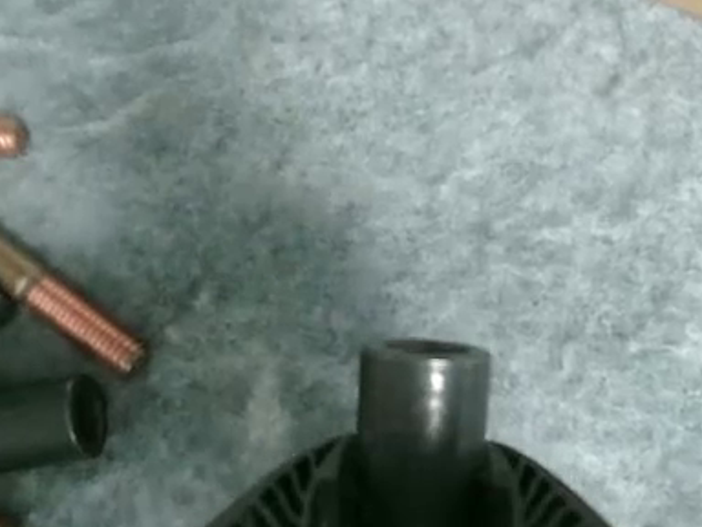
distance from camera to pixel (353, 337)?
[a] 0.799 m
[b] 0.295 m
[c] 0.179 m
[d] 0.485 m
c
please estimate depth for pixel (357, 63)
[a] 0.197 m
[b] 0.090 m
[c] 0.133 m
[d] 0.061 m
a
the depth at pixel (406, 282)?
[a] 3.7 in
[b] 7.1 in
b
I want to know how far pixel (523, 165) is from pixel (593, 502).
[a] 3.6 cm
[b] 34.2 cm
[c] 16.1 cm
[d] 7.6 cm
d
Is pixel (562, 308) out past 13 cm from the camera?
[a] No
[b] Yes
b
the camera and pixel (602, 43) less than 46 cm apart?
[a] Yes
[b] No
a
